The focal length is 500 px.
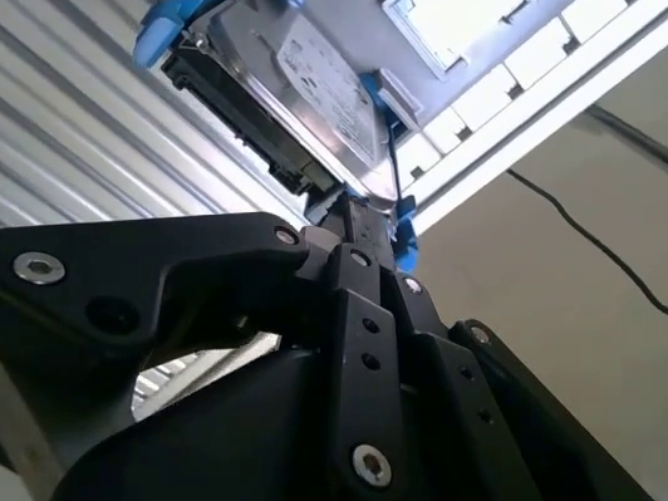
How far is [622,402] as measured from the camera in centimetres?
160.7

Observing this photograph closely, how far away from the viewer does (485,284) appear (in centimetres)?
136.5

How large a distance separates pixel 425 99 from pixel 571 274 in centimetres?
120.6

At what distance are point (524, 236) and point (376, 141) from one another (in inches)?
45.51

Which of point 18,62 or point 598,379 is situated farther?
point 598,379

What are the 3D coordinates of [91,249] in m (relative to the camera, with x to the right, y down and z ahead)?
(-0.039, 0.000, 0.080)

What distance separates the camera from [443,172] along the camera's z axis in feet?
1.108

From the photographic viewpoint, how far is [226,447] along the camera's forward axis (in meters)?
0.067

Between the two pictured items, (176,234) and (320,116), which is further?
(320,116)

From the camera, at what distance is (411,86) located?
0.974ft

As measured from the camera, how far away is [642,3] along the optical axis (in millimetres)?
277

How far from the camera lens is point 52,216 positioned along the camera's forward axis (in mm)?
360

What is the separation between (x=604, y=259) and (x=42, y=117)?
1340 mm

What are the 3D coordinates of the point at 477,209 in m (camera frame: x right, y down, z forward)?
(0.357, -0.103, 1.229)

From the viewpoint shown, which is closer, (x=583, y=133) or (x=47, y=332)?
(x=47, y=332)

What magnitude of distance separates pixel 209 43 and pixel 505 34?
193 millimetres

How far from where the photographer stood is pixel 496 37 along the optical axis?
0.276 m

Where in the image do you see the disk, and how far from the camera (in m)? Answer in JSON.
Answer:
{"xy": [303, 83], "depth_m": 0.189}
